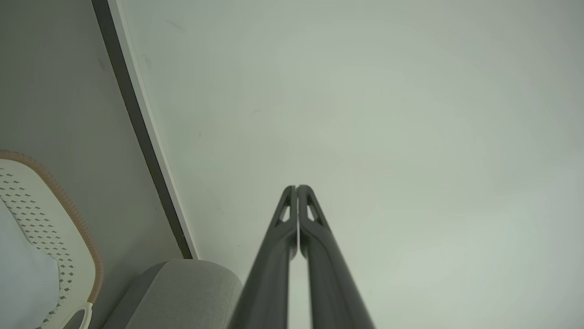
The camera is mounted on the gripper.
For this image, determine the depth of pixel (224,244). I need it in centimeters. 91.8 cm or so.
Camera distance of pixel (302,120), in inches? 24.8 in.
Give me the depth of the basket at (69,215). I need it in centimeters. Depth: 33.9 cm.
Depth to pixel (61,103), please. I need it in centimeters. The depth is 45.3 cm.
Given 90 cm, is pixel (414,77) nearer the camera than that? yes
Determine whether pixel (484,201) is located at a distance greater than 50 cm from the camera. yes
